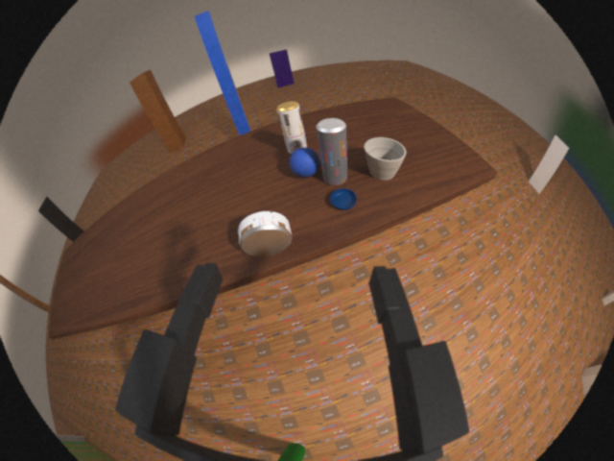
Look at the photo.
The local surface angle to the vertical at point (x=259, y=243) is 0 deg.
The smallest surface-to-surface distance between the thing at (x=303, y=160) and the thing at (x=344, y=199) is 0.066 m.
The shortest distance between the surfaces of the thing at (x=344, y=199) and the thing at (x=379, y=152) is 0.069 m.
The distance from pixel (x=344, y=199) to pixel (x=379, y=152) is 0.150 m.
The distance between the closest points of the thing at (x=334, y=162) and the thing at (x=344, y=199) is 0.022 m.
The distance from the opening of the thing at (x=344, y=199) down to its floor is 0.011 m.
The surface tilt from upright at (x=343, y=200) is 90 deg.
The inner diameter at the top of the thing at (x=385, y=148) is 0.082 m.
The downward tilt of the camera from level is 56 deg.
